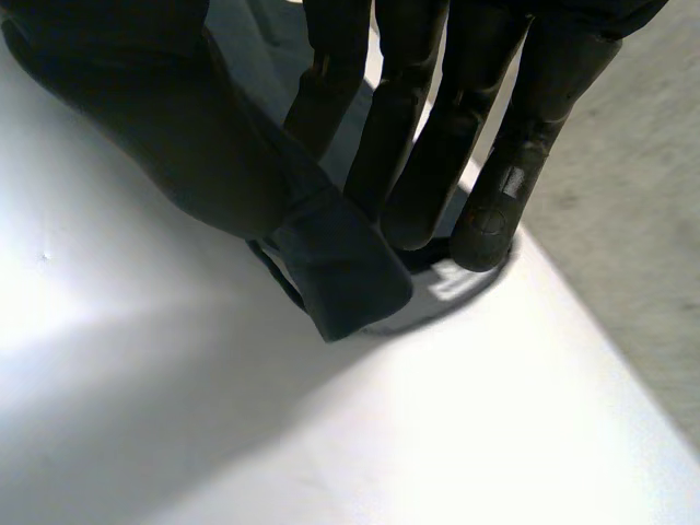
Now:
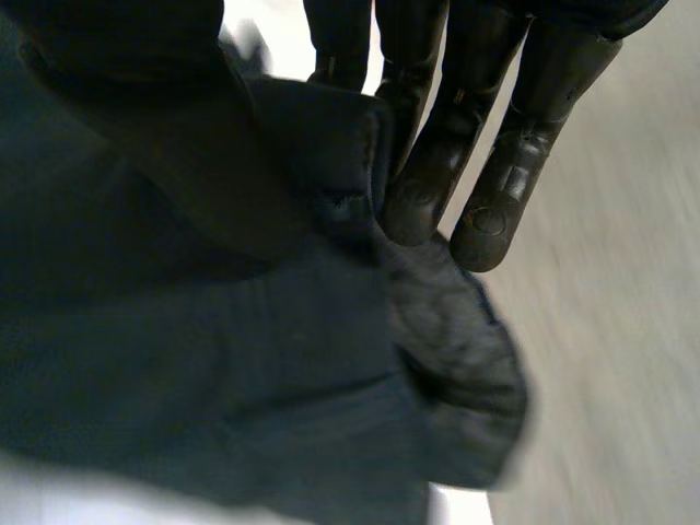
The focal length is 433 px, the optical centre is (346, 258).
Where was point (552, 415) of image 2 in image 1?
[647, 248]
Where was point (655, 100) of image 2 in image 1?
out of view
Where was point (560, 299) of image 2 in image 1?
[608, 141]
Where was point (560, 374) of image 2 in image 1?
[638, 208]
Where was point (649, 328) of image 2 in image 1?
out of view
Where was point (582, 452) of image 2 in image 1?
[690, 268]
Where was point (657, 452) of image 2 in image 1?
out of view
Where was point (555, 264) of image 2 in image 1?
[589, 112]
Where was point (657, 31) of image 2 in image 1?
out of view
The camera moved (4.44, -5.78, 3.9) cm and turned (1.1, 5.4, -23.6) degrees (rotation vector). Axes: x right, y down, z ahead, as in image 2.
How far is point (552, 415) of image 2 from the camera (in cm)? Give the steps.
Match in image 1: (647, 248)
Lens distortion: small
With the camera's turn undone = (647, 248) rotated by (-1.1, -5.4, 23.6) degrees = (570, 363)
Parallax in y = 363 - 415 = -52 px
Pixels from centre = 363 - 258 = 105 px
Depth = (focal length × move down - pixels from centre × move ahead) / parallax = (433 × (-5.78) - 105 × 3.9) / (-52) = (-2502.74 - 409.5) / (-52) = -2912.24 / (-52) = 56.0 cm
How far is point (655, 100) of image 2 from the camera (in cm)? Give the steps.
Match in image 1: out of view, so can't triangulate
Estimated depth ≈ 53.4 cm
